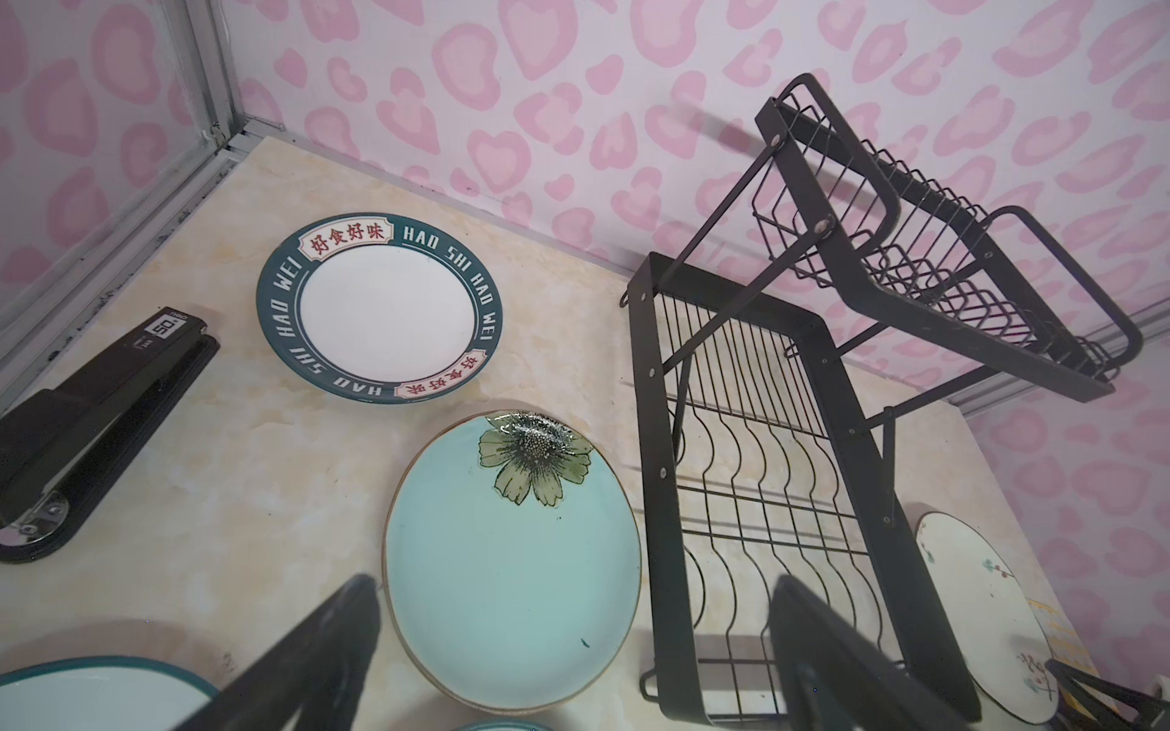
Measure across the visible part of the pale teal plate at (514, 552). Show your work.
True span ≈ 19.3 cm
Edges: (386, 585), (638, 539)
Span in the image = √((638 − 386)² + (585 − 539)²) = 256 px
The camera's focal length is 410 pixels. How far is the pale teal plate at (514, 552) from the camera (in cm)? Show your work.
Distance = focal length × true span ÷ span in the image = 410 × 19.3 ÷ 256 = 30.9 cm
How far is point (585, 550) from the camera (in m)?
0.34
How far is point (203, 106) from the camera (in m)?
0.43
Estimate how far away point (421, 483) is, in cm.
30.7
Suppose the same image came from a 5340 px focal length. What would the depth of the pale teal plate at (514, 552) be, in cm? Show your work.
Distance = focal length × true span ÷ span in the image = 5340 × 19.3 ÷ 256 = 402.6 cm
